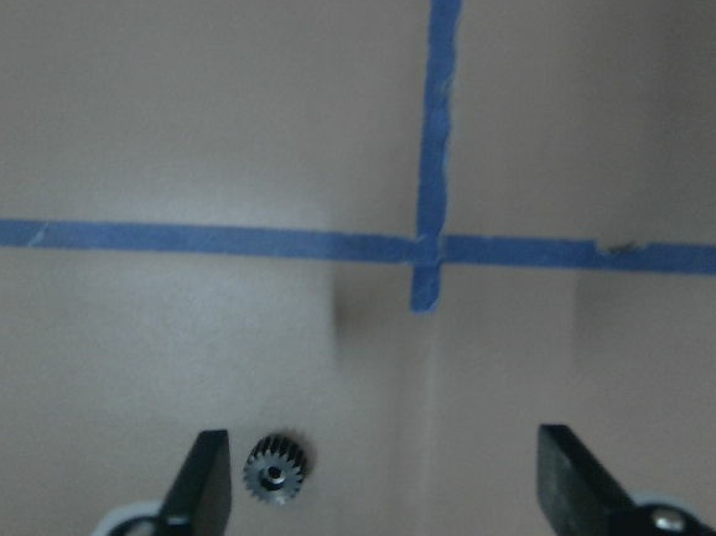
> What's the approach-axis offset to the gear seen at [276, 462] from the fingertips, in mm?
41 mm.
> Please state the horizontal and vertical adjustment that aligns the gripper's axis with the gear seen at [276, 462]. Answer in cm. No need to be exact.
Left by 3 cm / down by 3 cm.
